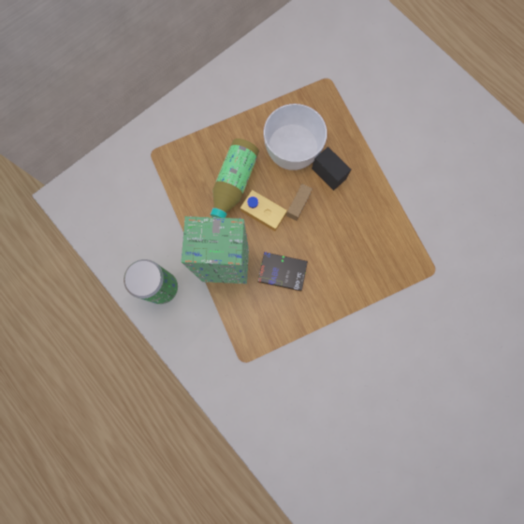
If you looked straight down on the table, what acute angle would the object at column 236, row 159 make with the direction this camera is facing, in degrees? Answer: 21
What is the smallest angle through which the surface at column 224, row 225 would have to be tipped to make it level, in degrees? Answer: 0
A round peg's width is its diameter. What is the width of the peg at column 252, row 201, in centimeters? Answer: 2.2
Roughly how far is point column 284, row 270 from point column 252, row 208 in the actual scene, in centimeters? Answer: 13.9
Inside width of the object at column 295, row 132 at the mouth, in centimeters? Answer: 11.8
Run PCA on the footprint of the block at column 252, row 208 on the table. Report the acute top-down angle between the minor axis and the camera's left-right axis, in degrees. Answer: 58
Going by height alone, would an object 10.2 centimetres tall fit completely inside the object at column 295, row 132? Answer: no
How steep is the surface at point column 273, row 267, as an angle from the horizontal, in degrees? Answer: 0
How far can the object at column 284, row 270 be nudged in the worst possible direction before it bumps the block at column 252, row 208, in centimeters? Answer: 4.9
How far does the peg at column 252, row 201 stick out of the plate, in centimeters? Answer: 0.9
